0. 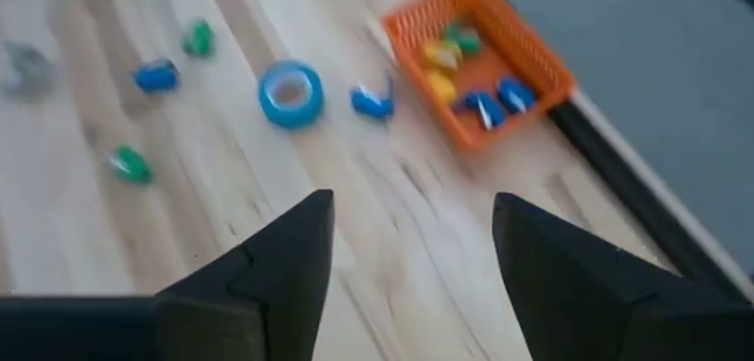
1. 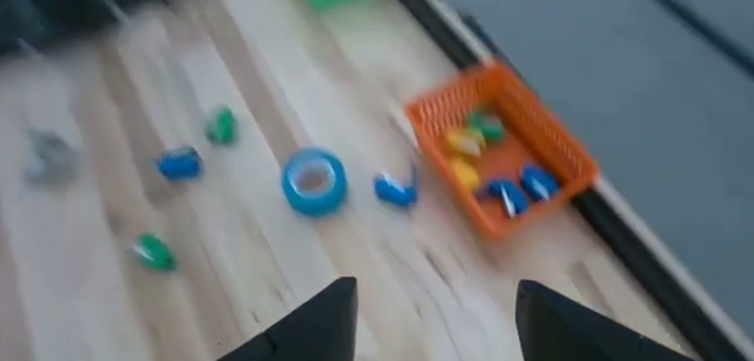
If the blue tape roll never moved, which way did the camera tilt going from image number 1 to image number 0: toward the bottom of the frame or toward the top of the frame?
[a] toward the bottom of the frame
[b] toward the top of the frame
a
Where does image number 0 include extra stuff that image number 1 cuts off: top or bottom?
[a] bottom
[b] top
a
